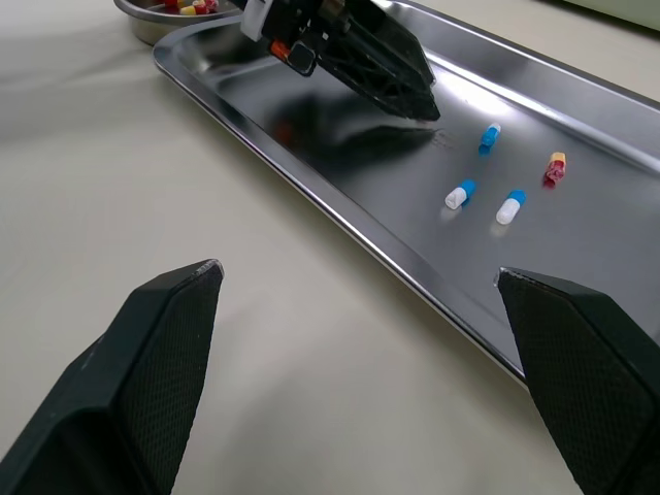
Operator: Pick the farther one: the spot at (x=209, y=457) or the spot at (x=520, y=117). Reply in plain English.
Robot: The spot at (x=520, y=117) is the more distant one.
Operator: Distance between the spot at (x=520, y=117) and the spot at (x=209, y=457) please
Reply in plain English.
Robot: 25.4 centimeters
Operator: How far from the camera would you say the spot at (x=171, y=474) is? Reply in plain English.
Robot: The spot at (x=171, y=474) sits about 7.0 centimeters away.
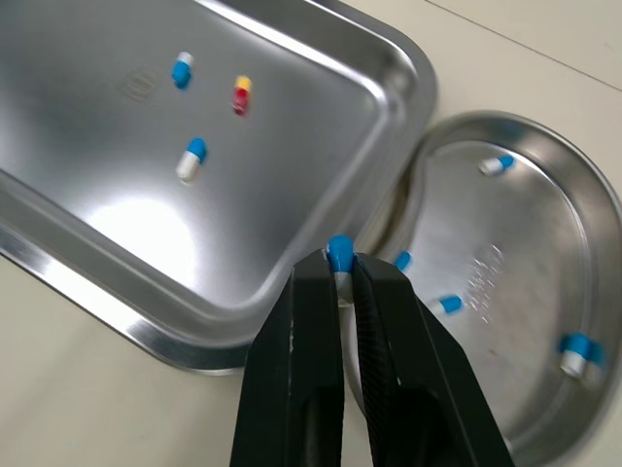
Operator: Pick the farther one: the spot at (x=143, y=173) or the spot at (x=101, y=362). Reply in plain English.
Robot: The spot at (x=143, y=173) is the more distant one.
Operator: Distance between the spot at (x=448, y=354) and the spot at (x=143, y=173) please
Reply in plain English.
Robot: 17.6 centimeters
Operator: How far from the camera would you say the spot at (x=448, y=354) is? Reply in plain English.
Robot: The spot at (x=448, y=354) sits about 6.7 centimeters away.
